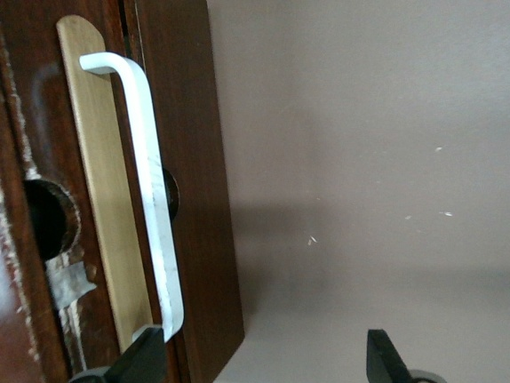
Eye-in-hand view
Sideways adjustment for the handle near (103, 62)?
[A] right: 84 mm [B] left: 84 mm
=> [B] left: 84 mm
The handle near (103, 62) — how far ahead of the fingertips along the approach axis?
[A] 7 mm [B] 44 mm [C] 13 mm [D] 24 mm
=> [D] 24 mm
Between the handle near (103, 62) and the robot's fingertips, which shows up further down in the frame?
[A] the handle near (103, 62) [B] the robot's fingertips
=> [B] the robot's fingertips
